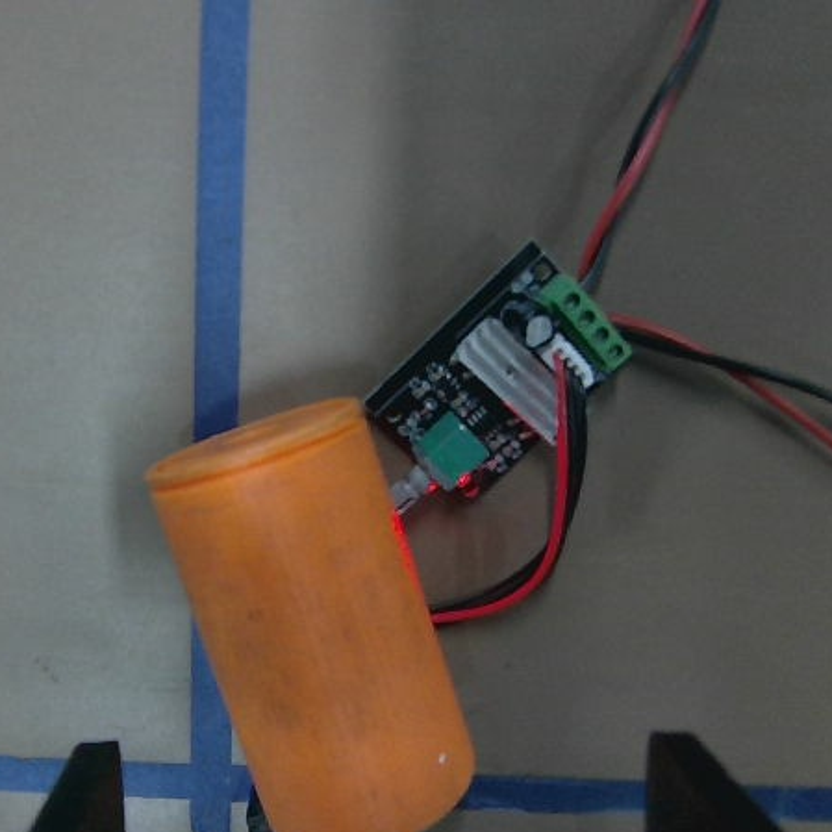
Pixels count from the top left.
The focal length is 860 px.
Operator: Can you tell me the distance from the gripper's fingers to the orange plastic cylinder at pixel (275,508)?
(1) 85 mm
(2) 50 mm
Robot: (2)
